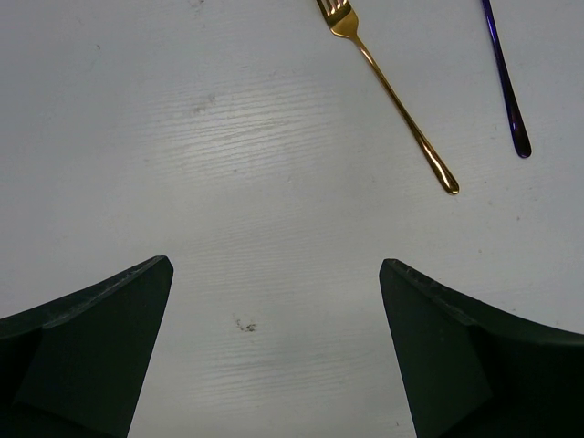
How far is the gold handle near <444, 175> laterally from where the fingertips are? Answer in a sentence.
Taken left-right from the claw, the gold handle near <444, 175> is located 12.9 cm to the right.
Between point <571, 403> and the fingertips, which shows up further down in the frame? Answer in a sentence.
Point <571, 403> is further down in the frame.
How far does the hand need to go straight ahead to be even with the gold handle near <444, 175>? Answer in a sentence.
Only counting the approach direction, the gold handle near <444, 175> is forward of the fingertip plane by 12.9 cm.
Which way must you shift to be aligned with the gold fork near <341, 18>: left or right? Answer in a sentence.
To line up with the gold fork near <341, 18>, the gripper must shift right.
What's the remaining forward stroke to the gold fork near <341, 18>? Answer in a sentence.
Counting only the direction the gripper points, the gold fork near <341, 18> is ahead of the jaw tips by 22.7 cm.
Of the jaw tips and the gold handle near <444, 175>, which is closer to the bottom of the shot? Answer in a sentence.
The jaw tips are closer to the bottom edge than the gold handle near <444, 175>.
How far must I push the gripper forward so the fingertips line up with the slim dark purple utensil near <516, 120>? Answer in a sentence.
The forward offset of the slim dark purple utensil near <516, 120> from the gripper's fingertips along the gripper's pointing direction is 16.0 cm.
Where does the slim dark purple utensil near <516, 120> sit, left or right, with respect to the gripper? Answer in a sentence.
For alignment with the slim dark purple utensil near <516, 120>, the direction of travel is right.
